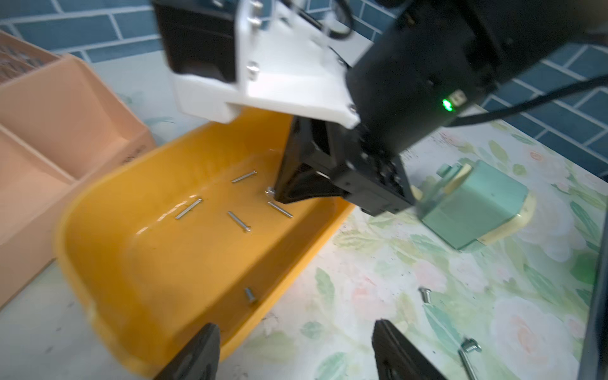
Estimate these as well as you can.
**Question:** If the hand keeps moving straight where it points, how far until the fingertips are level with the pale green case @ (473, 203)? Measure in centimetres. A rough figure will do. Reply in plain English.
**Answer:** The forward offset of the pale green case @ (473, 203) from the gripper's fingertips along the tool axis is 13 cm.

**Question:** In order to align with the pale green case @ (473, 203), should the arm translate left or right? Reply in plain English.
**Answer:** Compared with the jaws, the pale green case @ (473, 203) is off to the right.

